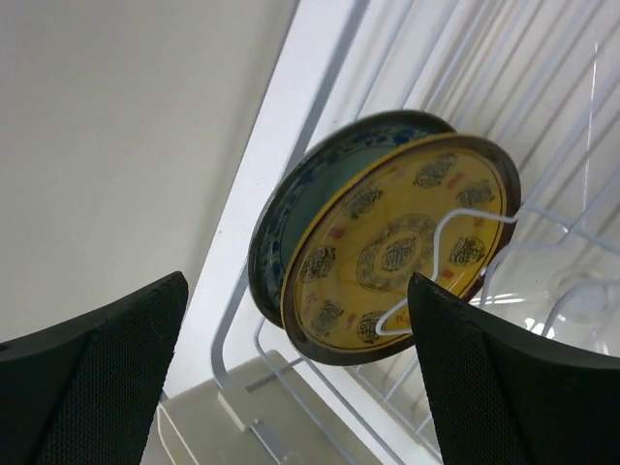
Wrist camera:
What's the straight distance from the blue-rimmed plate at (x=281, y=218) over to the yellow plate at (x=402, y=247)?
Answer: 75 millimetres
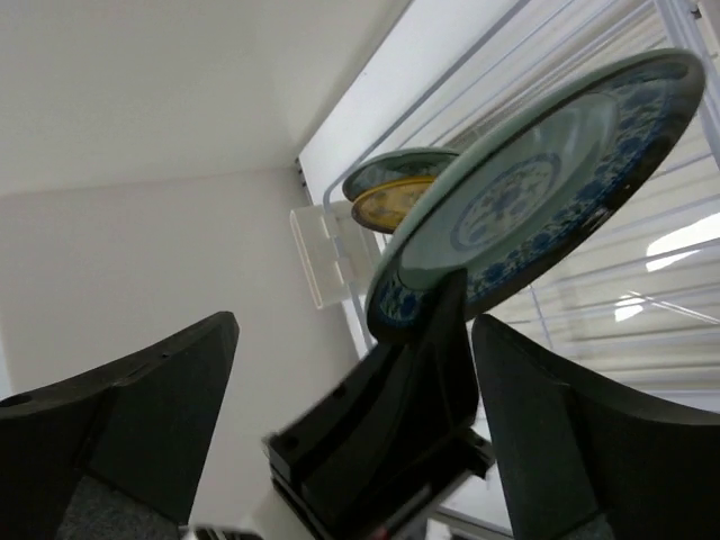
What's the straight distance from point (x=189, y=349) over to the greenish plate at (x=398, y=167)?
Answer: 320 millimetres
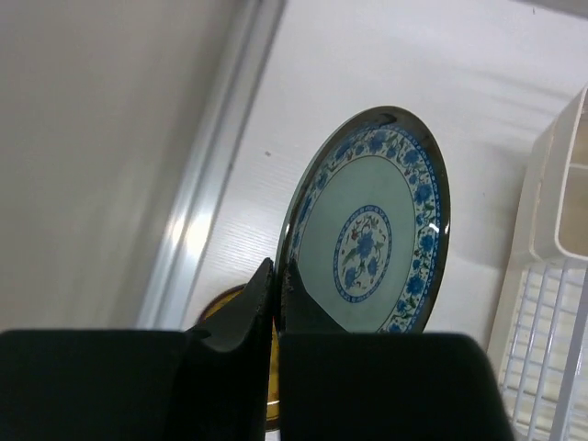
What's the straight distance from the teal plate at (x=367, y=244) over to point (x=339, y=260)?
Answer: 24 millimetres
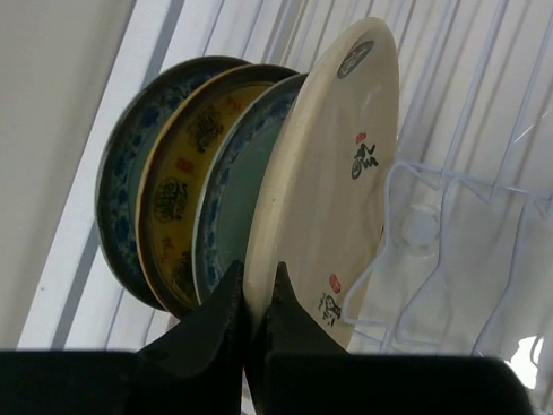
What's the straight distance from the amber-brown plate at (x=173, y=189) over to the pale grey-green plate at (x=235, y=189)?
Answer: 41 millimetres
